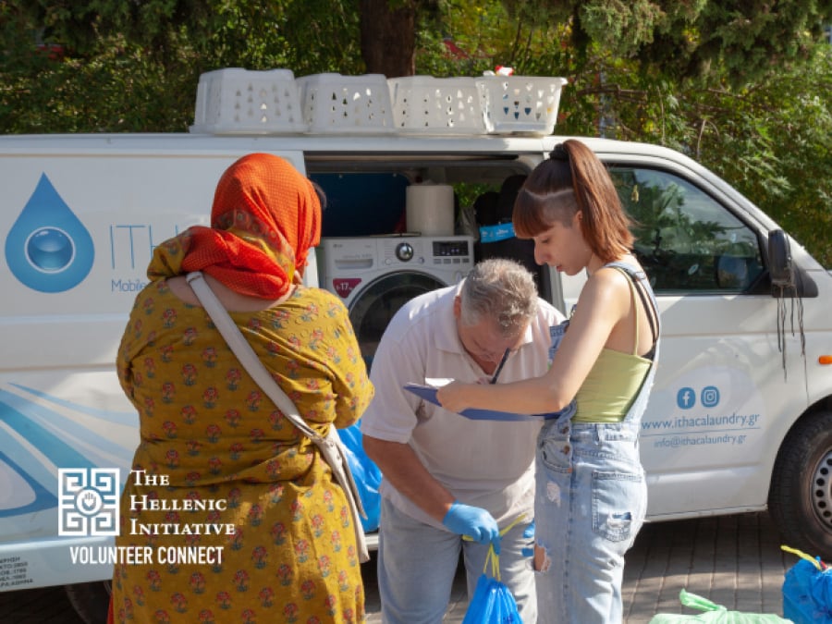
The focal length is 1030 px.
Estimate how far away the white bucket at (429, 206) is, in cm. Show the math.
Edge pixels: (429, 183), (429, 236)
Actual size ~ 30.4 cm
Size in pixels = 236 - 183 = 53 px
Distance = focal length * actual size / size in pixels = 1030 * 30.4 / 53 = 590.8 cm
